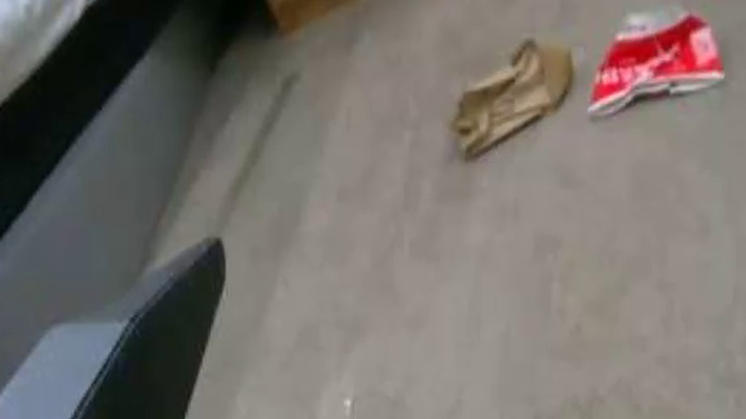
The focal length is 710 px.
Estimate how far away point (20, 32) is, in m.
1.003
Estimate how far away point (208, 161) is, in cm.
136.8
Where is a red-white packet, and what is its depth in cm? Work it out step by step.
Position in the image: (665, 54)
Edges: (596, 70), (713, 39)
Span in pixels = sqrt((713 - 596)^2 + (70 - 39)^2) = 121 px
True span: about 14.7 cm
Distance = focal length * true span / span in pixels = 710 * 14.7 / 121 = 86.3 cm
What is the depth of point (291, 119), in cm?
133.0
